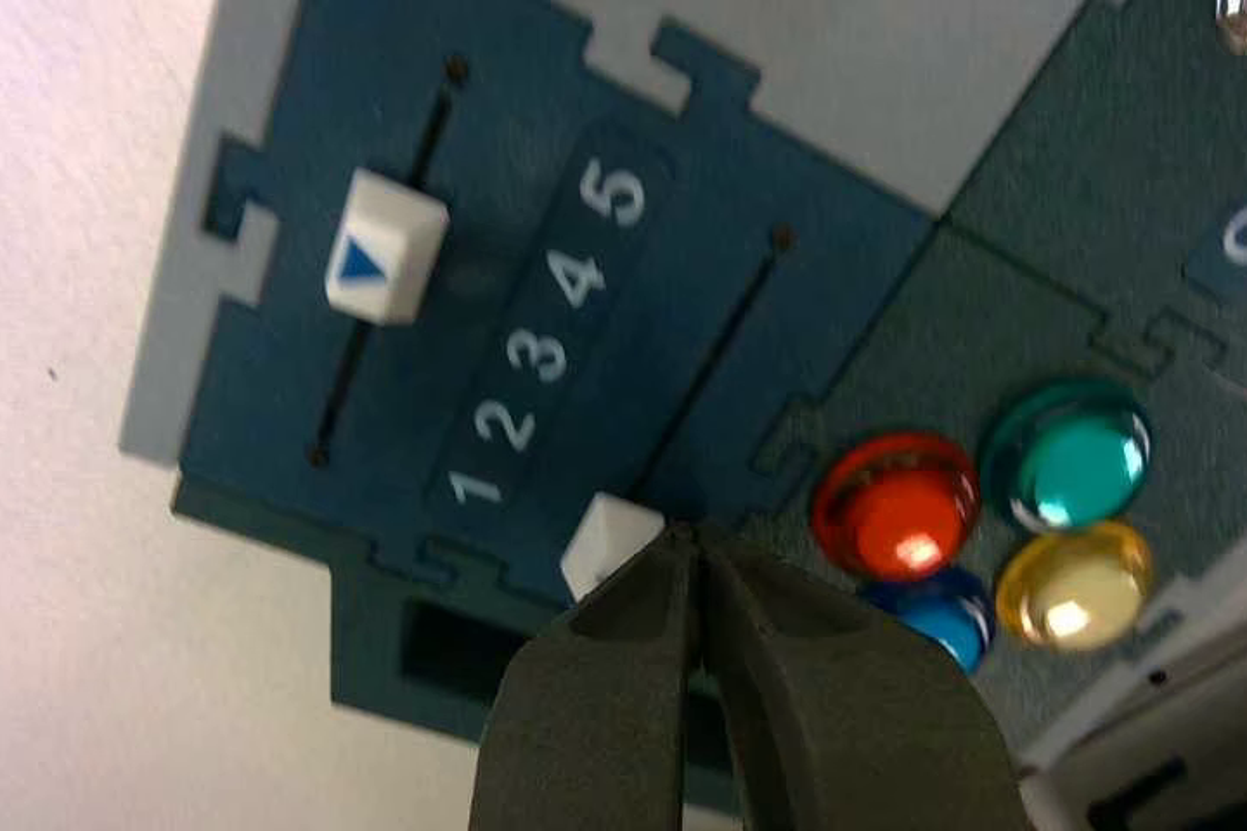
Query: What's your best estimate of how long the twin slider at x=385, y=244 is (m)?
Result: It comes to about 0.021 m.
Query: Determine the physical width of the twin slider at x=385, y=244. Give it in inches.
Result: 0.6 in
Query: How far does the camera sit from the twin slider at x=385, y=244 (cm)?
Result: 10.4 cm.
